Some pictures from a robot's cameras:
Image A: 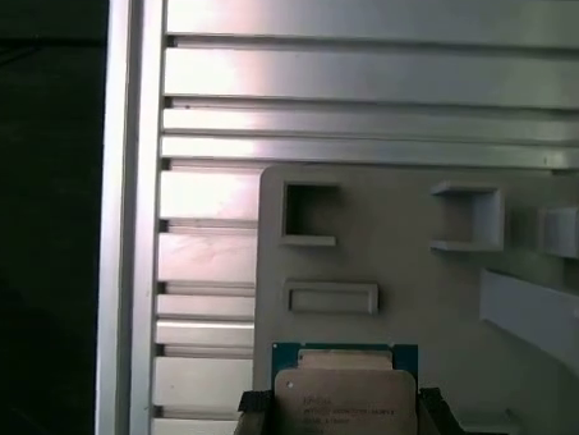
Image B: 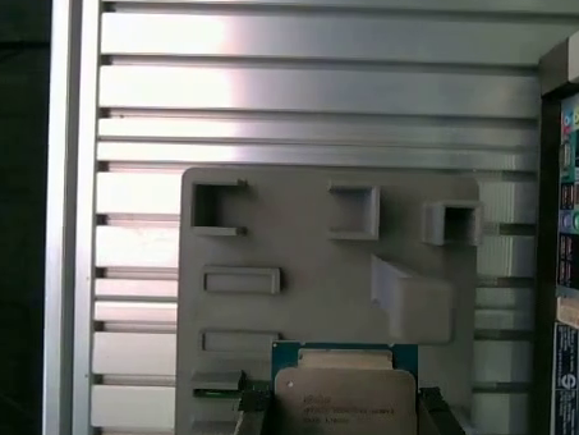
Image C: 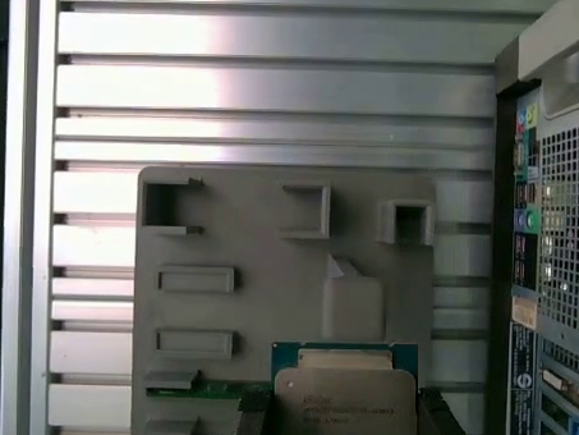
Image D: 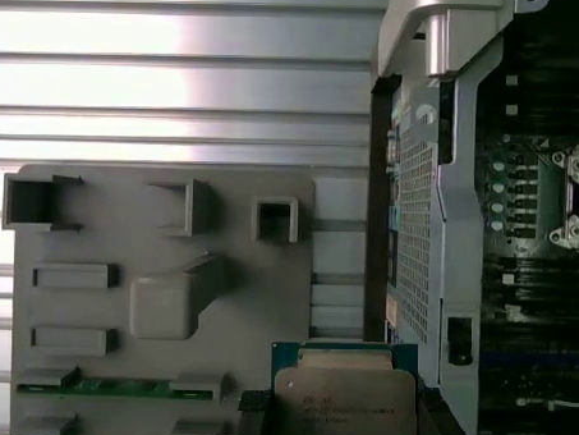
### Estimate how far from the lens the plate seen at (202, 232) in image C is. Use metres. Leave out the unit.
0.375

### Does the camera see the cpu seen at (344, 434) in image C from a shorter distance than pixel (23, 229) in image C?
Yes.

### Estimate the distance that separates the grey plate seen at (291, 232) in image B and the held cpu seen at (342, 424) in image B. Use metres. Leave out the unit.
0.228

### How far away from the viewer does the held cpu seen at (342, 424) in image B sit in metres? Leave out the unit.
0.151

